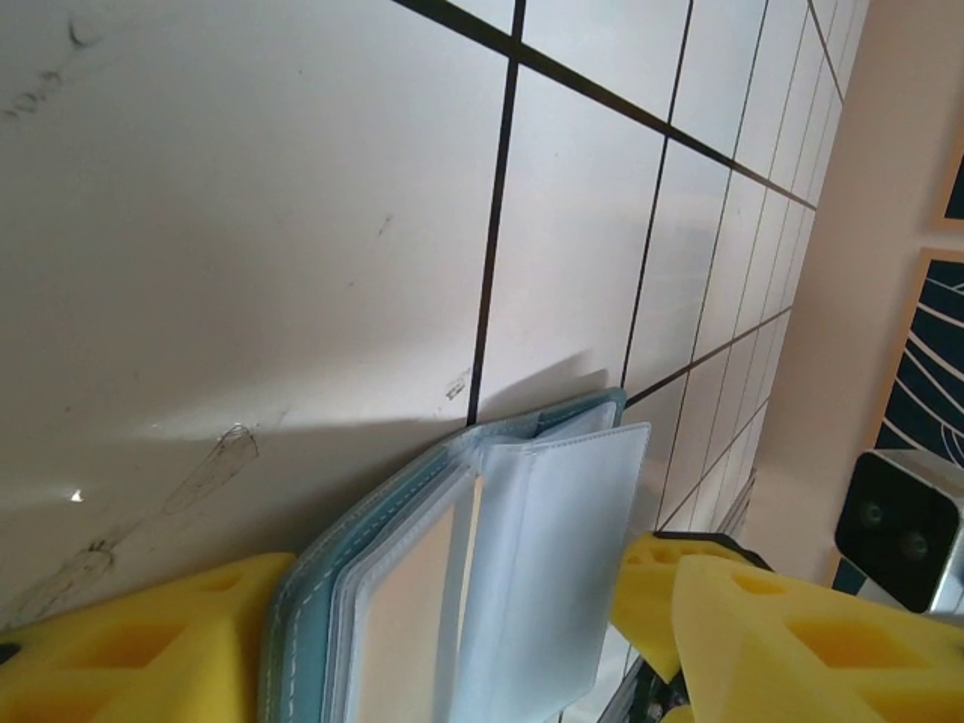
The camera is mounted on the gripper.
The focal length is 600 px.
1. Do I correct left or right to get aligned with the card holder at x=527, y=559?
right
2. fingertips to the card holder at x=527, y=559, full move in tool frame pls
right 0.011 m, down 0.039 m, forward 0.044 m
